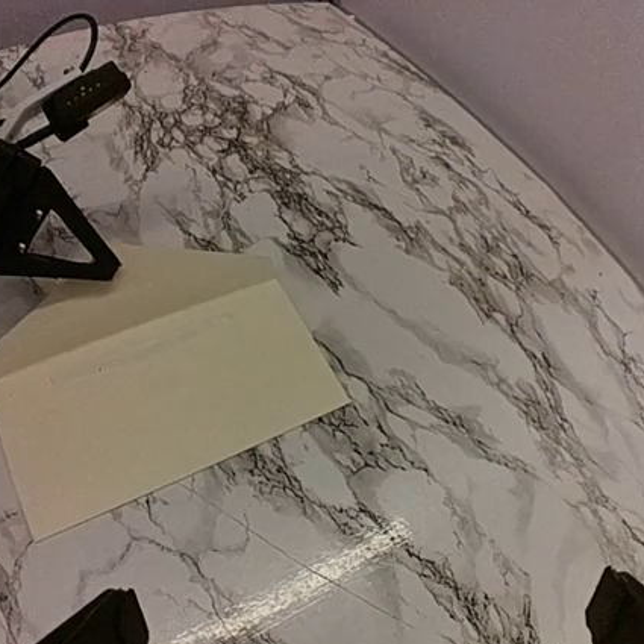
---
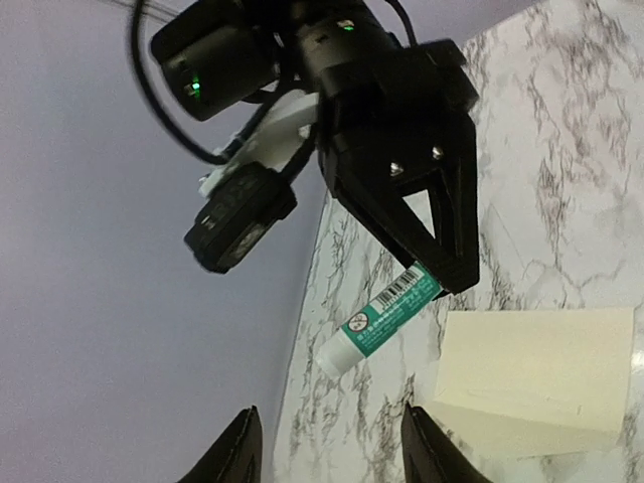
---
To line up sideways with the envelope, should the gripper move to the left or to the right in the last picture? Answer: right
